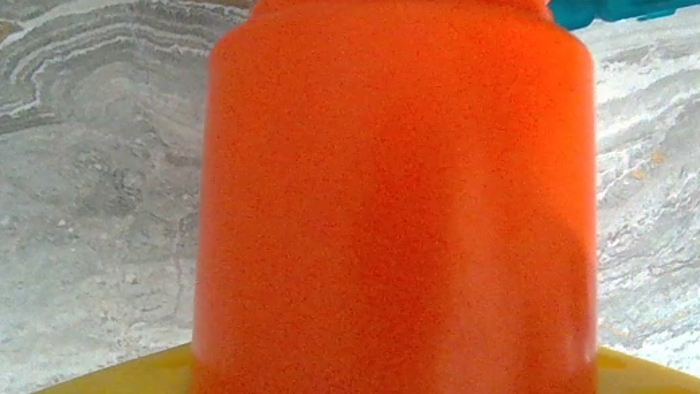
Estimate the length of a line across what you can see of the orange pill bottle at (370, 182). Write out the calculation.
Real size ≈ 5.0 cm
Edges: (202, 182), (594, 182)
Size in the image = 594 − 202 = 392 px
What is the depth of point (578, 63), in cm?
6.7
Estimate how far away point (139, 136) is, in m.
0.114
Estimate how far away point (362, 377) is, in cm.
5.5
